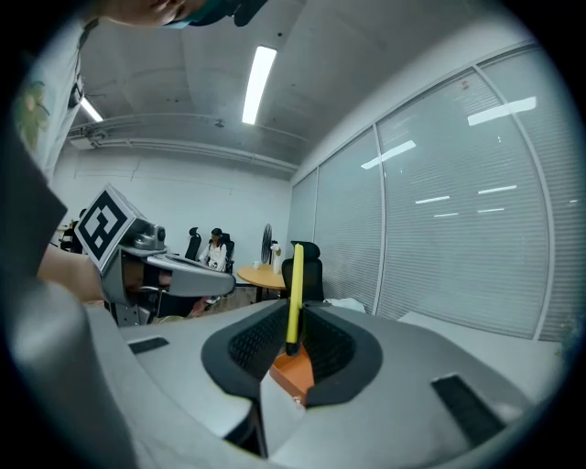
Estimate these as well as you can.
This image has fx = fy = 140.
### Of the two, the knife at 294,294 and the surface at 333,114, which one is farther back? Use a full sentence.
For the knife at 294,294 versus the surface at 333,114, the deeper object is the surface at 333,114.

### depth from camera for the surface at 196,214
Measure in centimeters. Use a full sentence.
The range from the camera to the surface at 196,214 is 249.6 cm.

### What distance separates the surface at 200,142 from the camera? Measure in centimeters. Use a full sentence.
The surface at 200,142 is at a depth of 215.1 cm.

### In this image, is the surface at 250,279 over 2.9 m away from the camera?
No.

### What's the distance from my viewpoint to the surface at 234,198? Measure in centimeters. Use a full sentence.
In camera coordinates, the surface at 234,198 has a depth of 279.4 cm.

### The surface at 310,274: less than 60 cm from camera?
No.

